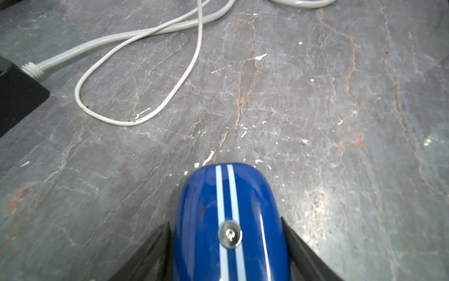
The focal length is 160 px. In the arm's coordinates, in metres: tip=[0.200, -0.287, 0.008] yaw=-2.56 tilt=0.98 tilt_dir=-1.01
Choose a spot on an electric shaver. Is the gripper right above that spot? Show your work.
Electric shaver: pixel (228, 207)
Where the gripper would land: (223, 230)
Error right in the picture ≈ 0.002 m
Error up in the picture ≈ 0.008 m
Picture right, in the arm's axes = (cos(yaw), sin(yaw)) = (cos(-2.56), sin(-2.56)) = (-0.836, -0.549)
Picture up, in the arm's axes = (-sin(yaw), cos(yaw)) = (0.549, -0.836)
Move = error right · picture right + error up · picture up = 0.002 · (-0.836, -0.549) + 0.008 · (0.549, -0.836) = (0.003, -0.008) m
Goal = tip + move = (0.200, -0.287) + (0.003, -0.008) = (0.203, -0.295) m
Distance to move = √(0.003² + (-0.008)²) = 0.009 m
Lined up (within 0.02 m)? 0.009 < 0.02, so yes
